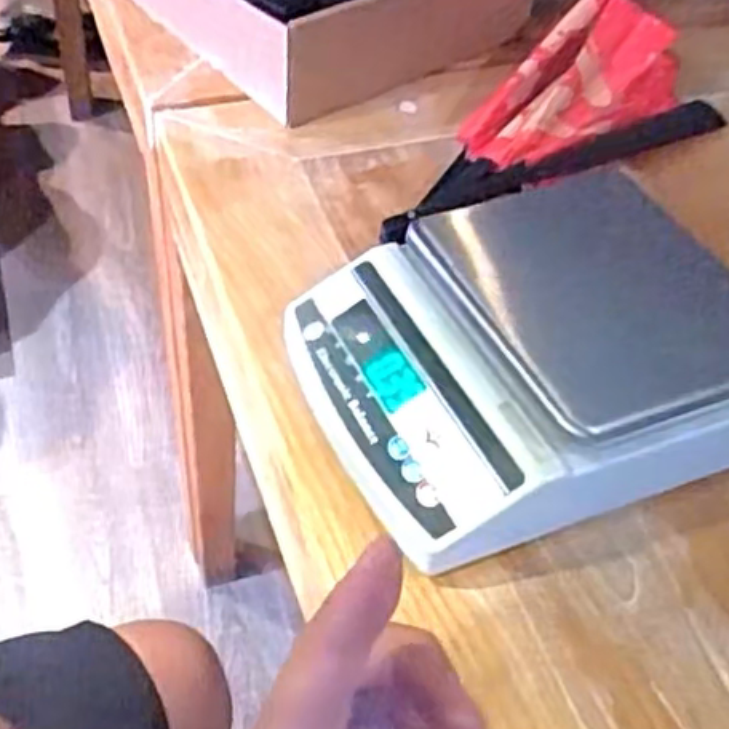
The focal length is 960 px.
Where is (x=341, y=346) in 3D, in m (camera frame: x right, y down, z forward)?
(-0.014, -0.010, 0.554)

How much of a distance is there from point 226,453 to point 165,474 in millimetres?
94

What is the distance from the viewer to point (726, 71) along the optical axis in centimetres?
86.5

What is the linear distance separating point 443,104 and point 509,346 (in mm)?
341

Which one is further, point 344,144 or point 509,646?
point 344,144

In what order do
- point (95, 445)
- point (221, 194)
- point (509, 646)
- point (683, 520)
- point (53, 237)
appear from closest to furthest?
point (509, 646)
point (683, 520)
point (221, 194)
point (95, 445)
point (53, 237)

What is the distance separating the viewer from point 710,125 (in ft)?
2.604

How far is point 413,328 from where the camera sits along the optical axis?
544 mm

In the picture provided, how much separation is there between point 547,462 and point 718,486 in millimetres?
134

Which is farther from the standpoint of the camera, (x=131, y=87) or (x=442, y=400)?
(x=131, y=87)

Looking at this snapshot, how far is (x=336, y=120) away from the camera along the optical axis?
0.776m

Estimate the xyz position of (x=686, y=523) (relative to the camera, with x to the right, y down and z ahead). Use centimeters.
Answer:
(17.3, 8.6, 52.8)

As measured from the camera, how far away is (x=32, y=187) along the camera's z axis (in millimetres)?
1757

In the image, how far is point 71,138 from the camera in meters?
1.949

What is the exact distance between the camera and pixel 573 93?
0.747 meters

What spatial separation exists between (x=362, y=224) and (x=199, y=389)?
76.4 cm

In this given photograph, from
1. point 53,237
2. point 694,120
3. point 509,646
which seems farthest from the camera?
point 53,237

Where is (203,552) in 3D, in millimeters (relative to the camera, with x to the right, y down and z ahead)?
(-222, 260, 1306)

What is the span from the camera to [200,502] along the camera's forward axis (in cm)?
134.9

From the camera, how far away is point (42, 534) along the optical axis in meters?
1.324

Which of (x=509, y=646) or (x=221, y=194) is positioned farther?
(x=221, y=194)

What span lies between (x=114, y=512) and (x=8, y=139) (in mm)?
1007

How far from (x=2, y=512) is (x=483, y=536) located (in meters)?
1.053
